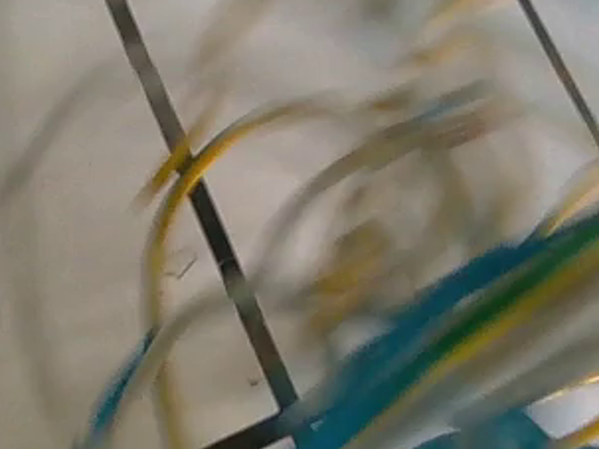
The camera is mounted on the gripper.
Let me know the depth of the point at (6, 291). Around 111 mm.
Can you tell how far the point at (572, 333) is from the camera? Around 154 mm.
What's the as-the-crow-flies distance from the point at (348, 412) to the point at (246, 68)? Around 64 mm.
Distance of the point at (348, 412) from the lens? Around 130 mm.
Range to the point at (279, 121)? Around 144 mm.
